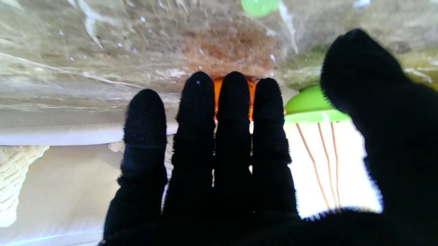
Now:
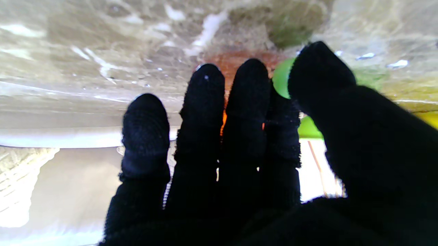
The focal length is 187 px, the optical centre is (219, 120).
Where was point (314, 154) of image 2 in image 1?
[307, 147]
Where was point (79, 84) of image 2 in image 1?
[66, 50]
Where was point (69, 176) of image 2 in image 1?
[59, 173]
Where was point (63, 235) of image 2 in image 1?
[53, 234]
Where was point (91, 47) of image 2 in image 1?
out of view
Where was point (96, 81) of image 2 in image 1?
[83, 44]
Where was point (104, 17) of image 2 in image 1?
out of view
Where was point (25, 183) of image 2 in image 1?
[13, 181]
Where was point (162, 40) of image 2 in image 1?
out of view
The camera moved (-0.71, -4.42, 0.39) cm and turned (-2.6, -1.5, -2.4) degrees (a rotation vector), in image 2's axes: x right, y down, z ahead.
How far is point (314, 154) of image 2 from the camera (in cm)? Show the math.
Match in image 1: (307, 147)
Lens distortion: small
Corrected for the turn = (307, 147) rotated by (2.6, 1.5, 2.4) degrees = (311, 142)
Parallax in y = 142 - 154 = -12 px
Pixels from centre = 142 - 120 = 22 px
Depth = (focal length · move down - pixels from centre · move ahead) / parallax = (187 · (-4.42) - 22 · 0.39) / (-12) = (-826.54 - 8.58) / (-12) = -835.12 / (-12) = 69.6 cm
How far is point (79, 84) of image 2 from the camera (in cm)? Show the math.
Match in image 1: (66, 50)
Lens distortion: small
Corrected for the turn = (66, 50) rotated by (2.6, 1.5, 2.4) degrees = (74, 35)
Parallax in y = 35 - 84 = -49 px
Pixels from centre = 35 - 120 = -85 px
Depth = (focal length · move down - pixels from centre · move ahead) / parallax = (187 · (-4.42) - (-85) · 0.39) / (-49) = (-826.54 - (-33.15)) / (-49) = -793.39 / (-49) = 16.2 cm
